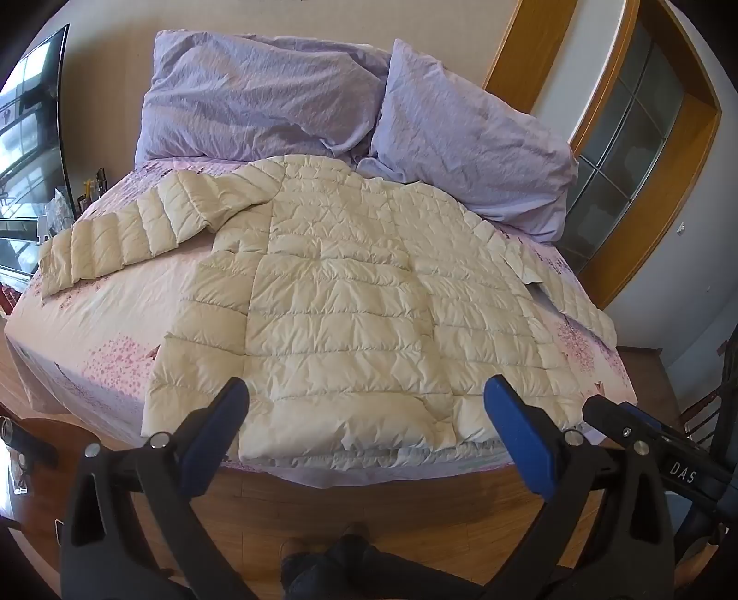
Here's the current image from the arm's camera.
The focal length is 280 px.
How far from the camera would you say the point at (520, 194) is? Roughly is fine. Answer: That's 0.63 m.
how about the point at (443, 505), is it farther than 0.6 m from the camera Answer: yes
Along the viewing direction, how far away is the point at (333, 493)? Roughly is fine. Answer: 0.80 m.
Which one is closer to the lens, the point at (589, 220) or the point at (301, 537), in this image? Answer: The point at (301, 537) is closest.
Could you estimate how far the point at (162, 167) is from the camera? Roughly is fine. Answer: It's 0.46 m away.
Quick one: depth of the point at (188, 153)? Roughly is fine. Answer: Roughly 0.50 m from the viewpoint.
